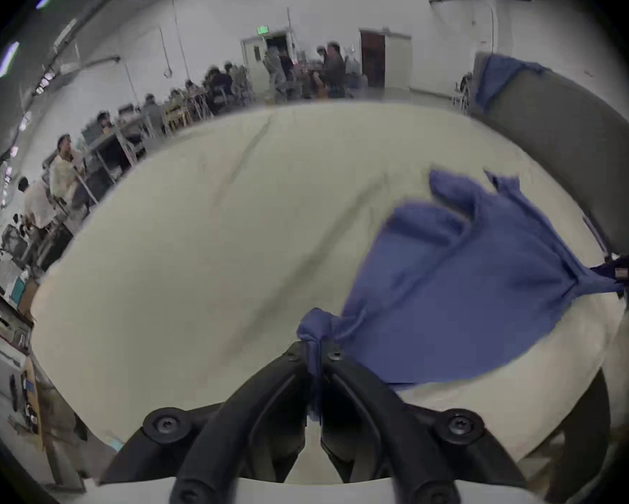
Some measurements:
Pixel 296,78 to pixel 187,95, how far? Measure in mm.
2534 mm
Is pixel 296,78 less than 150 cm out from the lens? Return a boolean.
false
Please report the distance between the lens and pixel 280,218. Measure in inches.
11.8 in
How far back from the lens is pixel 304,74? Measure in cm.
278.5 cm
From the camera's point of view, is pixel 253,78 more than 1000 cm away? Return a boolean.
false
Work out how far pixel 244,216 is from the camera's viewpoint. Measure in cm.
31.1 cm
